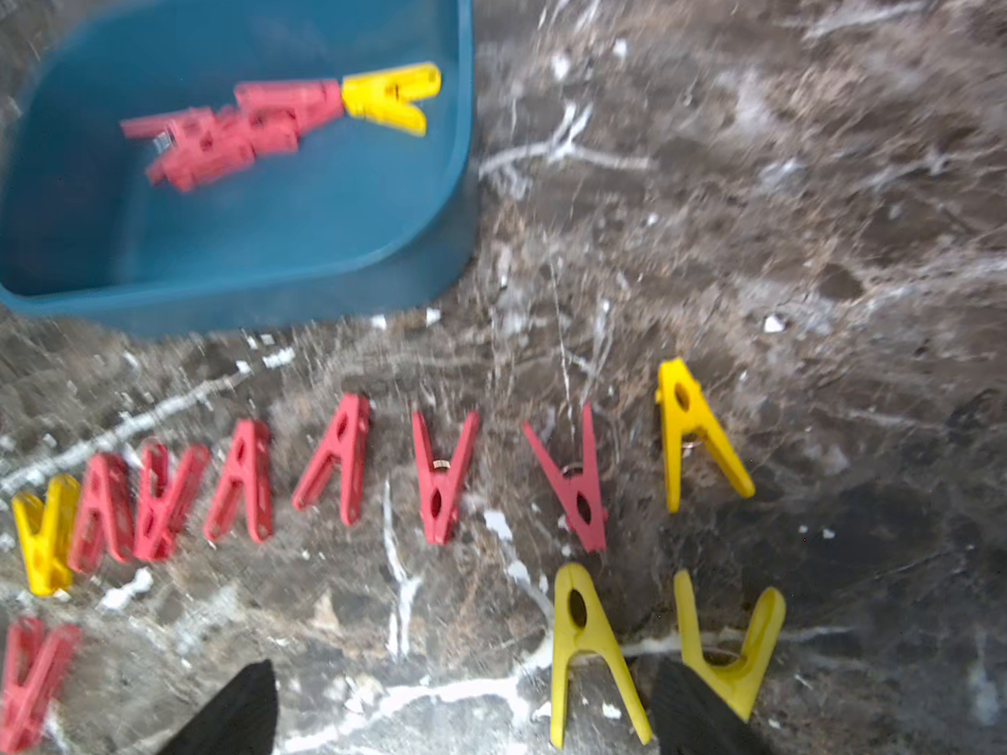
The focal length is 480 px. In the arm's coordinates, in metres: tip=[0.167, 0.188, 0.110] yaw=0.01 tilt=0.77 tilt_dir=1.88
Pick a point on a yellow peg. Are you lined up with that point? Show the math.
Yellow peg: at (734, 680)
Where the gripper would land, going straight down: (535, 610)
Gap right in the image ~ 0.069 m
Gap up in the image ~ -0.017 m
Image right, in the arm's axes = (cos(yaw), sin(yaw)) = (cos(0.01), sin(0.01)) = (1.000, 0.010)
Image up, in the arm's axes = (-sin(yaw), cos(yaw)) = (-0.010, 1.000)
Move = gap right * image right + gap up * image up = 0.069 * (1.000, 0.010) + (-0.017) * (-0.010, 1.000) = (0.069, -0.016) m
New position = tip + move = (0.167, 0.188) + (0.069, -0.016) = (0.236, 0.172) m
Length of the move = sqrt(0.069**2 + (-0.016)**2) = 0.071 m
Lined up (within 0.02 m)? 0.071 >= 0.02, so no
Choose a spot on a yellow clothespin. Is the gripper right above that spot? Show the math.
Yellow clothespin: at (584, 633)
Where the gripper would land, going straight down: (535, 610)
Gap right in the image ~ 0.020 m
Gap up in the image ~ -0.005 m
Image right, in the arm's axes = (cos(yaw), sin(yaw)) = (cos(0.01), sin(0.01)) = (1.000, 0.010)
Image up, in the arm's axes = (-sin(yaw), cos(yaw)) = (-0.010, 1.000)
Move = gap right * image right + gap up * image up = 0.020 * (1.000, 0.010) + (-0.005) * (-0.010, 1.000) = (0.020, -0.005) m
New position = tip + move = (0.167, 0.188) + (0.020, -0.005) = (0.187, 0.183) m
Length of the move = sqrt(0.020**2 + (-0.005)**2) = 0.021 m
Lined up (within 0.02 m)? 0.021 >= 0.02, so no
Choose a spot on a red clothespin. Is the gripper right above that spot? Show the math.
Red clothespin: at (579, 489)
Where the gripper would land, going straight down: (535, 610)
Gap right in the image ~ 0.021 m
Gap up in the image ~ 0.044 m
Image right, in the arm's axes = (cos(yaw), sin(yaw)) = (cos(0.01), sin(0.01)) = (1.000, 0.010)
Image up, in the arm's axes = (-sin(yaw), cos(yaw)) = (-0.010, 1.000)
Move = gap right * image right + gap up * image up = 0.021 * (1.000, 0.010) + 0.044 * (-0.010, 1.000) = (0.021, 0.044) m
New position = tip + move = (0.167, 0.188) + (0.021, 0.044) = (0.188, 0.232) m
Length of the move = sqrt(0.021**2 + 0.044**2) = 0.049 m
Lined up (within 0.02 m)? 0.049 >= 0.02, so no
